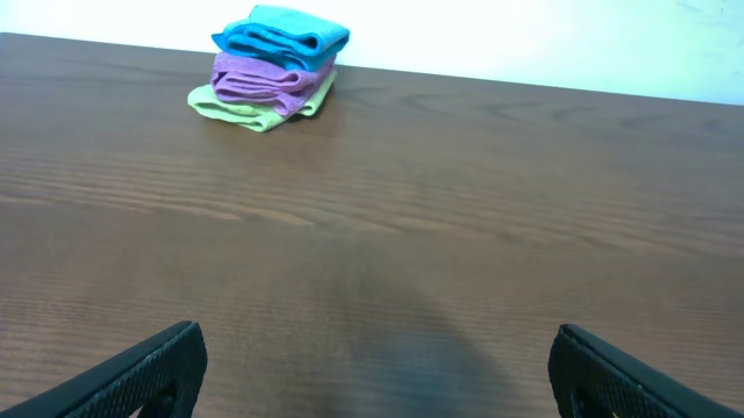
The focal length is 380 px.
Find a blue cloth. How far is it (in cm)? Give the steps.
Position in the image: (283, 36)
Endpoints: (230, 23), (336, 52)
Size in pixels = sqrt((336 - 230)^2 + (52 - 23)^2) = 110 px
Actual size: about 12.2 cm
Depth = focal length * actual size / size in pixels = 380 * 12.2 / 110 = 42.1 cm
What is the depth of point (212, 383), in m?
0.220
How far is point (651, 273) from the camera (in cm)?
32.2
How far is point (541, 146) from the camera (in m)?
0.459
